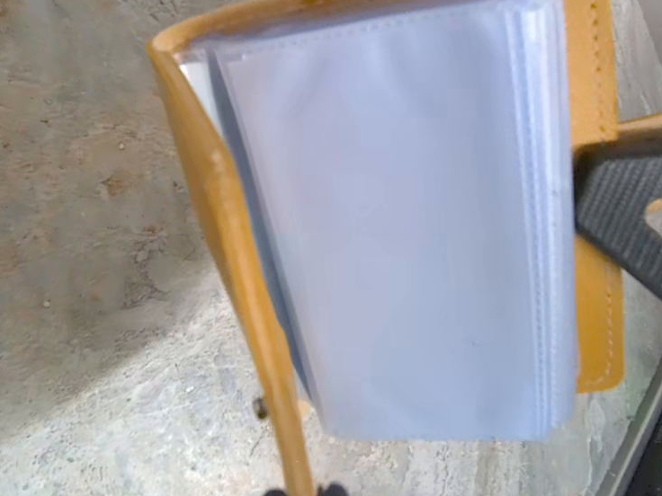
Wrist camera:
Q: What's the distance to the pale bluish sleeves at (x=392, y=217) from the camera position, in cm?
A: About 10.0 cm.
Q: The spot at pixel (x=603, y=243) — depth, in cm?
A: About 13.2 cm.
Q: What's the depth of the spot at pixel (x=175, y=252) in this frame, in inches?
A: About 8.1 in.
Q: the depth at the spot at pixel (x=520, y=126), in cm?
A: About 9.3 cm.
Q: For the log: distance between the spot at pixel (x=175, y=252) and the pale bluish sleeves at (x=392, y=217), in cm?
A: About 12.5 cm.
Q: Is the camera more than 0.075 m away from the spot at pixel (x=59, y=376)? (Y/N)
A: Y.
